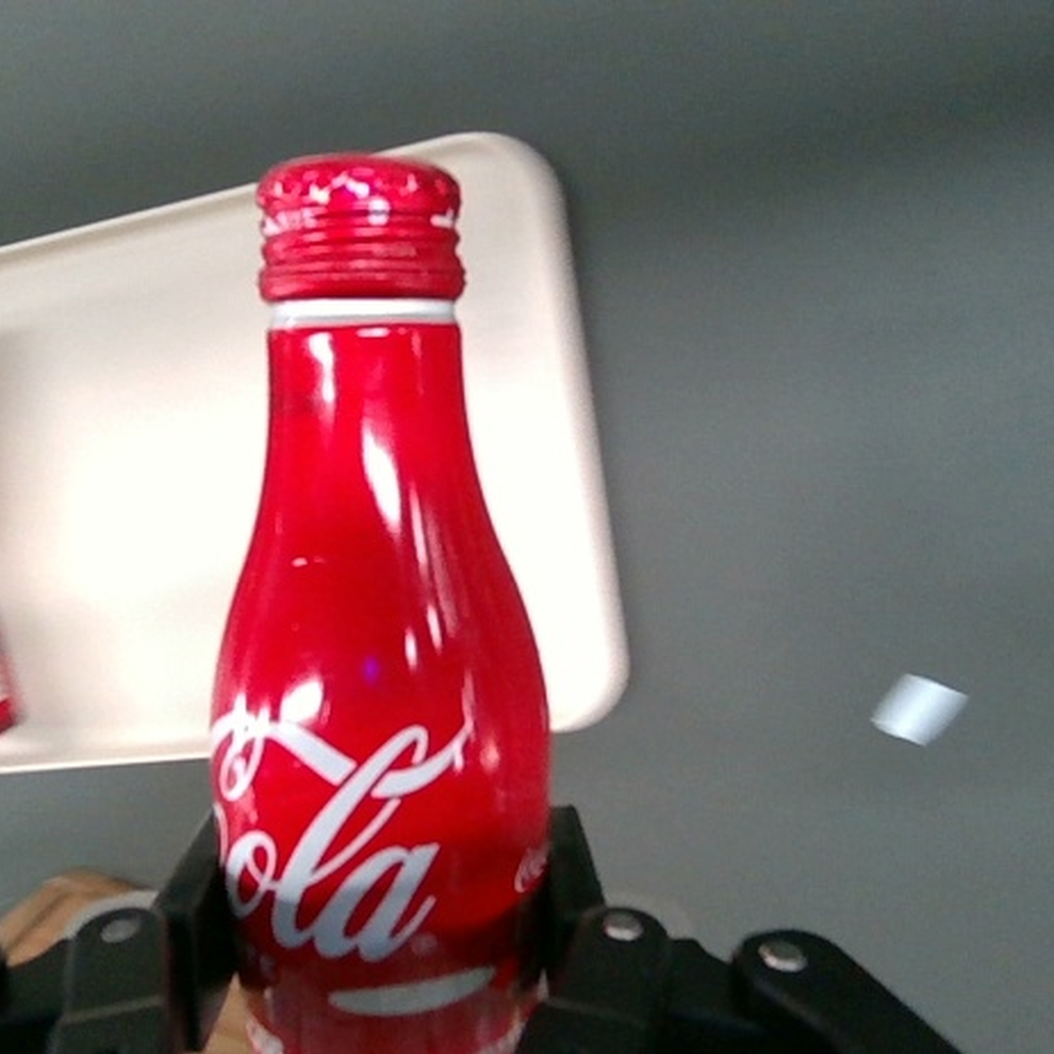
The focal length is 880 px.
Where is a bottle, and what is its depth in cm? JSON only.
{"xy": [379, 722], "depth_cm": 10.3}
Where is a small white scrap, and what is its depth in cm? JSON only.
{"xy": [920, 706], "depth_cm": 38.1}
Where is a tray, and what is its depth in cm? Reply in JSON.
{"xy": [96, 353], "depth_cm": 43.3}
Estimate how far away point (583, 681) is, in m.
0.410
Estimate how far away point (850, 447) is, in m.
0.368
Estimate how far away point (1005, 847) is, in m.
0.384
